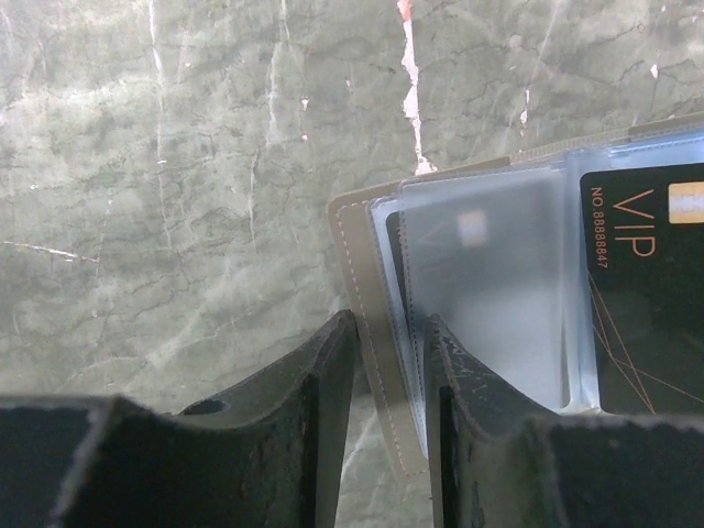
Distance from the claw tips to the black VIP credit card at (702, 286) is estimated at 8.9cm.
